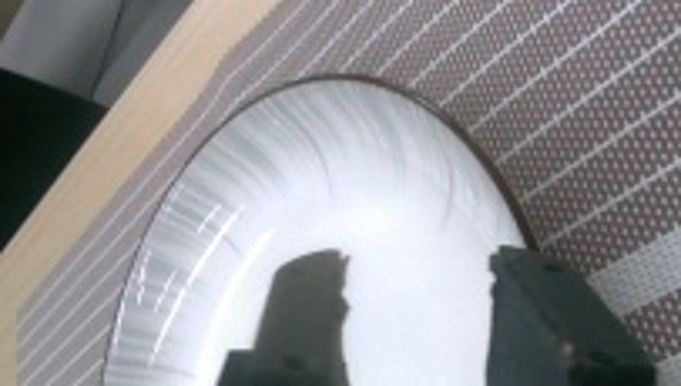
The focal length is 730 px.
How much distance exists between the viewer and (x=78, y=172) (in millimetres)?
397

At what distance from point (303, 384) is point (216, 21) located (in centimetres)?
25.9

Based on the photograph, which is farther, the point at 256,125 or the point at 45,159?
the point at 45,159

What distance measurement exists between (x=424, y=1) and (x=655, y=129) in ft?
0.287

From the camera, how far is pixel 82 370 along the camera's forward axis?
342 mm

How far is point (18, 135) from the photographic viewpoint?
4.665 ft

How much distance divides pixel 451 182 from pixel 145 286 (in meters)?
0.121

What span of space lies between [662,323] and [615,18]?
71mm

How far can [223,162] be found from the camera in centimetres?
23.1

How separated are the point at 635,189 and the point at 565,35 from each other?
0.044m

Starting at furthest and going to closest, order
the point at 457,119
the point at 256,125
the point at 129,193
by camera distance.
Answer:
the point at 129,193 → the point at 256,125 → the point at 457,119

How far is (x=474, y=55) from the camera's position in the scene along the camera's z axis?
199mm

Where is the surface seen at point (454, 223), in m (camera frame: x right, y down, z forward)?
(0.029, 0.008, 0.185)

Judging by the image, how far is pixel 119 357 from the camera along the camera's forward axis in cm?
25.2

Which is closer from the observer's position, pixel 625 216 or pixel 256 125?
pixel 625 216

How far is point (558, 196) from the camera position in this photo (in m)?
0.169

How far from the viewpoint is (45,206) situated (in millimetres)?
427

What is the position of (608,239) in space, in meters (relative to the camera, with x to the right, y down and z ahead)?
(0.058, 0.010, 0.157)

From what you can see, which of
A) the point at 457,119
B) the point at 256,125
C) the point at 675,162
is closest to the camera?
the point at 675,162

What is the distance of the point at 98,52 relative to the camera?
74.17 inches

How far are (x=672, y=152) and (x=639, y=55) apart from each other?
2.5cm

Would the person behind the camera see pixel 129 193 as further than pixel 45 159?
No

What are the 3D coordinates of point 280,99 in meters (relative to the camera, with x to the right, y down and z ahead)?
(-0.017, -0.026, 0.210)
